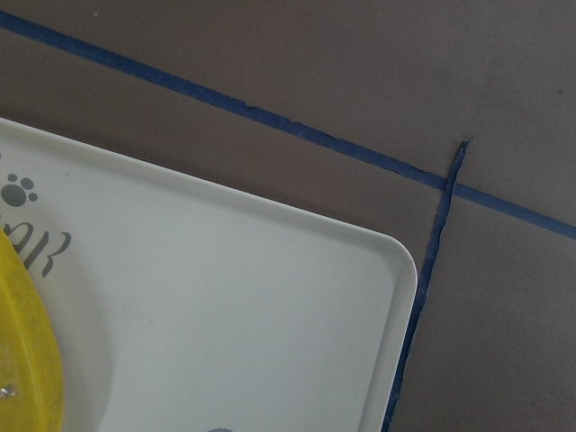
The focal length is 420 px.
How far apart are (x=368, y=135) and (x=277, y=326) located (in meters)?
0.153

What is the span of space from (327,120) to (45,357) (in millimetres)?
236

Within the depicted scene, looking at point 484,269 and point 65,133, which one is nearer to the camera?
point 65,133

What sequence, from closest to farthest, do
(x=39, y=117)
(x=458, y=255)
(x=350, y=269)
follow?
1. (x=39, y=117)
2. (x=350, y=269)
3. (x=458, y=255)

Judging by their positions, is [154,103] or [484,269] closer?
[154,103]

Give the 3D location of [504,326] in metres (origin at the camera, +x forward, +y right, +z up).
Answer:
(0.338, 0.175, -0.087)

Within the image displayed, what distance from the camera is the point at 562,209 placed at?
1.155ft

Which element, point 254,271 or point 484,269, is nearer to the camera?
point 254,271

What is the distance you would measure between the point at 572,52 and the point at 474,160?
13.8 cm

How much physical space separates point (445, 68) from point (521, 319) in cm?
21.2

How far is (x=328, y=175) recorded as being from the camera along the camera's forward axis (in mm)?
302

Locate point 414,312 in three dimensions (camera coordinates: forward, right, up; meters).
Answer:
(0.318, 0.096, -0.072)

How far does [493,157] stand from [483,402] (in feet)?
0.646

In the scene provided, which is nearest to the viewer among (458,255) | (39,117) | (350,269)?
(39,117)

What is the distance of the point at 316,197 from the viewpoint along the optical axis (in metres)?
0.300

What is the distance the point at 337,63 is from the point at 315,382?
229 millimetres

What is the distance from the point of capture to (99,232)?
26.3 centimetres

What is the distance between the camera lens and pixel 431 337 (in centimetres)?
32.2

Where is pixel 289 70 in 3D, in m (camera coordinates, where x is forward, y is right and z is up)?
(0.295, 0.001, 0.104)

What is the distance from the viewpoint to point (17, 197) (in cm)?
25.2

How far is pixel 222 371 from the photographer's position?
11.08 inches

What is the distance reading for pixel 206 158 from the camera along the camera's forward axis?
0.281m

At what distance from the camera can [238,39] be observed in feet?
0.941
